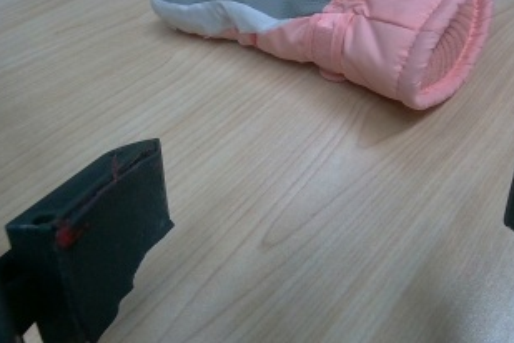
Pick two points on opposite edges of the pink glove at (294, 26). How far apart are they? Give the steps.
Actual span ≈ 17.5 cm
Opposite edges: (177, 26), (488, 26)
Apparent span = 488 - 177 = 311 px
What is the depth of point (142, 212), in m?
0.080
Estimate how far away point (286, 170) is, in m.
0.153
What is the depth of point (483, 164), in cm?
14.7
